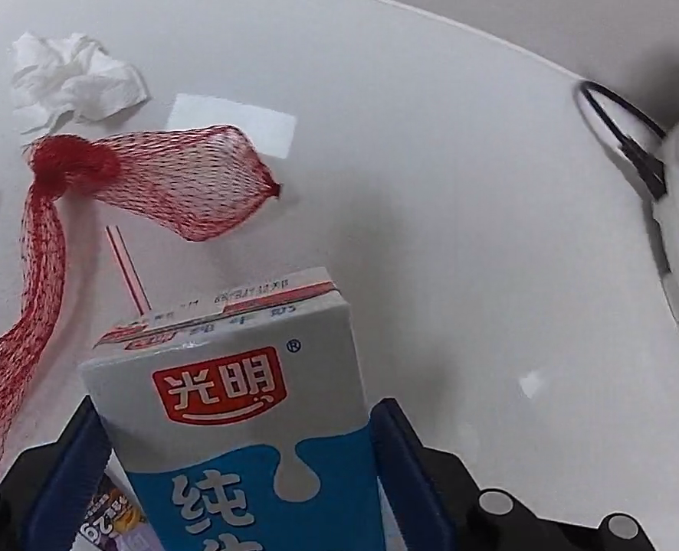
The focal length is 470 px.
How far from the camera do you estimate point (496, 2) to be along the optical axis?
0.297 metres

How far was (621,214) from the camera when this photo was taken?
0.959ft

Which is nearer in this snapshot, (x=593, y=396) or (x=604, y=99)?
(x=593, y=396)

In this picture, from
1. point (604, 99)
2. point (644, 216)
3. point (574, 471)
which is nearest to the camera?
point (574, 471)

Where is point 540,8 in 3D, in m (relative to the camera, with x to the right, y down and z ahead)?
(0.161, -0.196, 0.292)

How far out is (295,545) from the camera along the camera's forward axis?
10.2cm

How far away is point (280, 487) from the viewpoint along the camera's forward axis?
0.328ft

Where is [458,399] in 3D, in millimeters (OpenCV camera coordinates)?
(58, 57, 213)

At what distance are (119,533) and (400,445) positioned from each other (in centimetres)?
13.3

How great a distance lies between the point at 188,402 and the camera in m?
0.094

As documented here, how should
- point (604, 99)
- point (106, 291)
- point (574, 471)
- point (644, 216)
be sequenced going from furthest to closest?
point (604, 99)
point (644, 216)
point (574, 471)
point (106, 291)

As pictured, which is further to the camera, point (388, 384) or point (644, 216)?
point (644, 216)

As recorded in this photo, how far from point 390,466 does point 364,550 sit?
0.090 ft

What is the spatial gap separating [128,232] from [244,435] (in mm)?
143

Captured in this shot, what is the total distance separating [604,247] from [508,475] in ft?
0.526

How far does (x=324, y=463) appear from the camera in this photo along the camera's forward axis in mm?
101

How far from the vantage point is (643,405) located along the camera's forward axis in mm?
242

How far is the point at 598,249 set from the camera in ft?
0.896

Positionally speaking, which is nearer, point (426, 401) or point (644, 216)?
point (426, 401)

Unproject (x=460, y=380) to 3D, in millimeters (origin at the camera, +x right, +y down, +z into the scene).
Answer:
(59, 49, 217)

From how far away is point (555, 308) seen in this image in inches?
9.73

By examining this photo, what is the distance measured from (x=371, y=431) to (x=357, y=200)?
0.152m

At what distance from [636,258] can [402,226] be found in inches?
7.16
